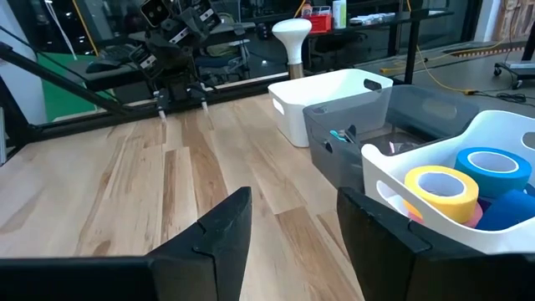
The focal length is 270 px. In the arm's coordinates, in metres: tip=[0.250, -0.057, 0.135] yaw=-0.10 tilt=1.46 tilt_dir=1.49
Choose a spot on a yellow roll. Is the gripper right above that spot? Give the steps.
Yellow roll: at (446, 188)
Spot straight below the gripper: below the image
Error right in the image ≈ 0.143 m
Error up in the image ≈ 0.122 m
Image right, in the arm's axes = (cos(yaw), sin(yaw)) = (cos(-0.10), sin(-0.10)) = (0.995, -0.100)
Image up, in the arm's axes = (-sin(yaw), cos(yaw)) = (0.100, 0.995)
Move = error right * image right + error up * image up = 0.143 * (0.995, -0.100) + 0.122 * (0.100, 0.995) = (0.154, 0.107) m
New position = tip + move = (0.250, -0.057) + (0.154, 0.107) = (0.404, 0.050) m
Distance to move = sqrt(0.154^2 + 0.107^2) = 0.188 m
Lined up (within 0.02 m)? 0.188 >= 0.02, so no
